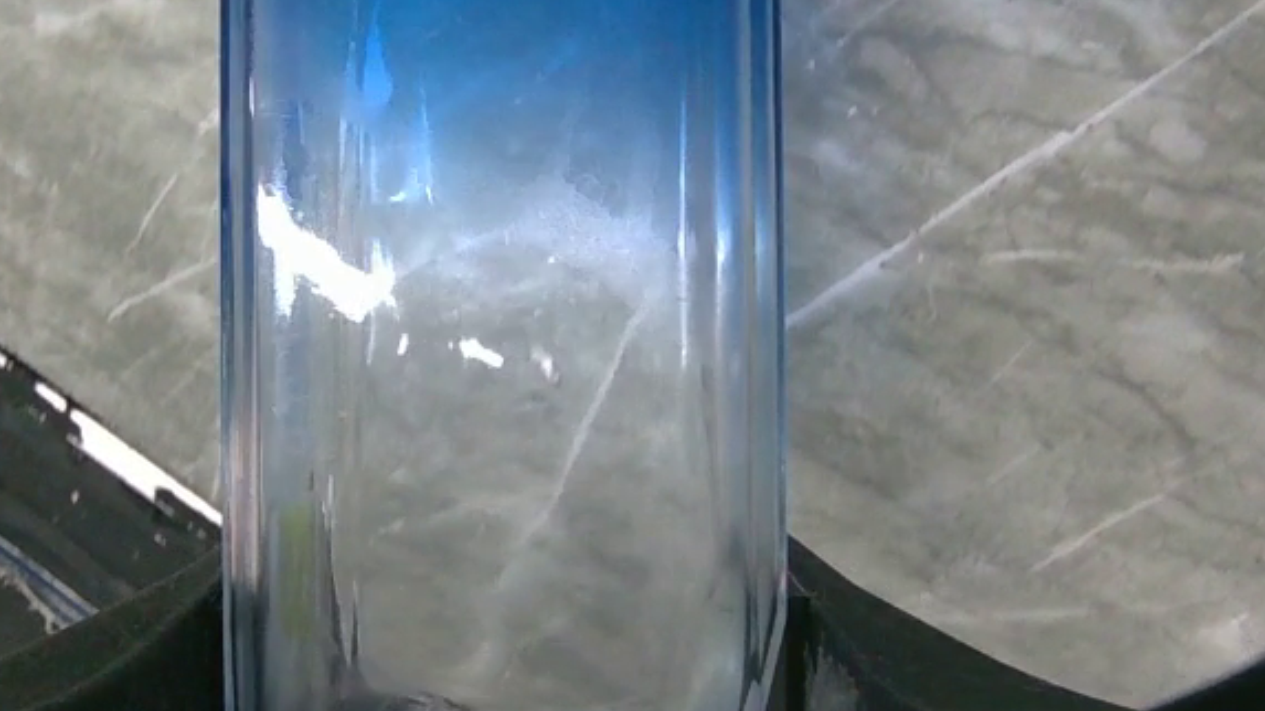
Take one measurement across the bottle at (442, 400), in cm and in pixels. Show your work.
Actual size ~ 6.0 cm
Opposite edges: (226, 400), (780, 400)
Size in pixels = 780 - 226 = 554 px
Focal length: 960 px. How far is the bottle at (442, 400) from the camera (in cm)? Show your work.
Distance from the camera = focal length * actual size / size in pixels = 960 * 6.0 / 554 = 10.4 cm
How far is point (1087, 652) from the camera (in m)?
0.216
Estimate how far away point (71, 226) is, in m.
0.260
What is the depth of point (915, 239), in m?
0.200
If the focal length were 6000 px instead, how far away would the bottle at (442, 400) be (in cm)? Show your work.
Distance from the camera = focal length * actual size / size in pixels = 6000 * 6.0 / 554 = 65.0 cm
